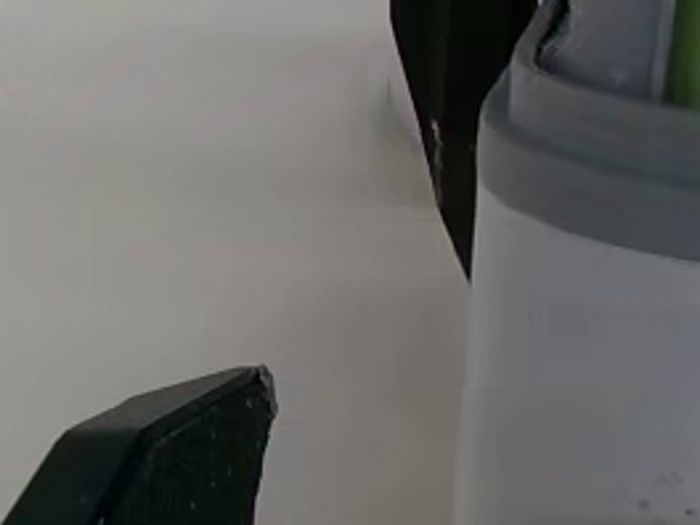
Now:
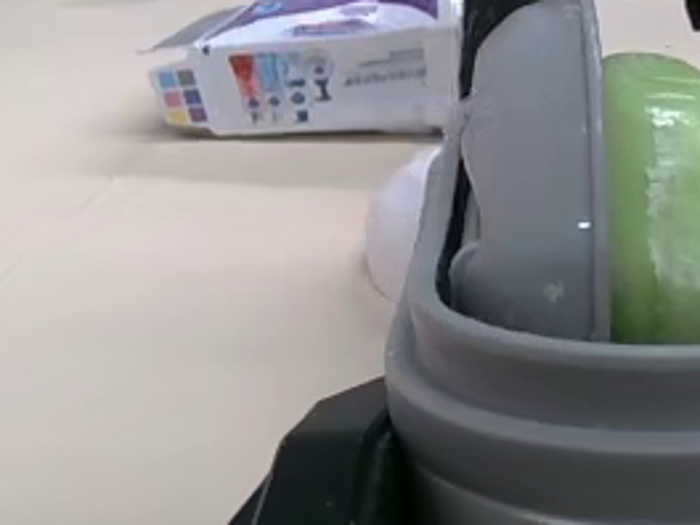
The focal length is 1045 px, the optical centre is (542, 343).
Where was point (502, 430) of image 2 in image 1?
moved
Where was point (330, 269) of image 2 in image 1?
[346, 95]
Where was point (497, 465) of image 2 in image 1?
on the gripper
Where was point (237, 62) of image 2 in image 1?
out of view
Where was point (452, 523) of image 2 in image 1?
on the gripper
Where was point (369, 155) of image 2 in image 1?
out of view
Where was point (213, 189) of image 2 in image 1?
out of view
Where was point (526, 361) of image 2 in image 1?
moved
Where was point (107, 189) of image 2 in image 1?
out of view
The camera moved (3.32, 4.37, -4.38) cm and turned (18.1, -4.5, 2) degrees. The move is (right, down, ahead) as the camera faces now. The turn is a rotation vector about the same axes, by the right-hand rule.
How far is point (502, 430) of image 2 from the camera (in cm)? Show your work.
Same point in image 1: it moved, so can't triangulate
Estimated depth ≈ 7.1 cm
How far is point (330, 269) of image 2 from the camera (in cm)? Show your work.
Same point in image 1: (346, 95)
Lens distortion: small
Without the rotation = (346, 95) rotated by (-18.1, 4.5, -2) degrees = (431, 436)
Shift in y = 436 − 269 = 167 px
Pixels from centre = 436 − 343 = 93 px
Depth = (focal length × move down − pixels from centre × move ahead) ÷ shift = (1045 × 4.37 − 93 × (-4.38)) ÷ 167 = (4566.65 − (-407.34)) ÷ 167 = 4973.99 ÷ 167 = 29.8 cm
